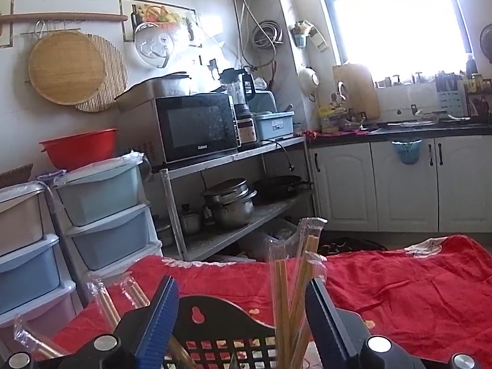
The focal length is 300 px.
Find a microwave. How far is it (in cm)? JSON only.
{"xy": [171, 129], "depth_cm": 111.4}
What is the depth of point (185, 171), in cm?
114.2
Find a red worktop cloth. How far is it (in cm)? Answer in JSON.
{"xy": [441, 298], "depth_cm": 36.7}
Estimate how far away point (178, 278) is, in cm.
64.8
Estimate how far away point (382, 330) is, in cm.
35.1
